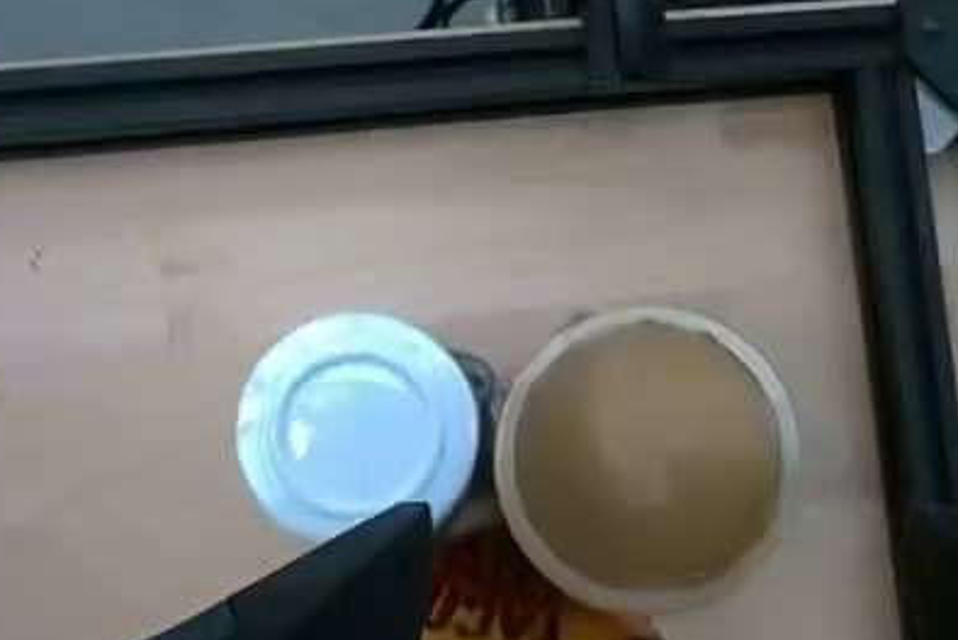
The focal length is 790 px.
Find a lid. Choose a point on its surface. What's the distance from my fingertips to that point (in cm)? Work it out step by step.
Where the fingertips would meet: at (670, 528), depth: about 10.9 cm
Lid: at (358, 419), depth: about 14.8 cm
Forward = object depth - fingertip depth = 14.8 - 10.9 = 3.9 cm
Right of the fingertips: about -5.5 cm
Down from the fingertips: about -1.4 cm
Distance = sqrt(forward^2 + right^2 + down^2) = sqrt(3.9^2 + (-5.5)^2 + (-1.4)^2) = 6.9 cm
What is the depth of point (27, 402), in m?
0.240
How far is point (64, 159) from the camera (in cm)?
24.4
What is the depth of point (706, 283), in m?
0.264
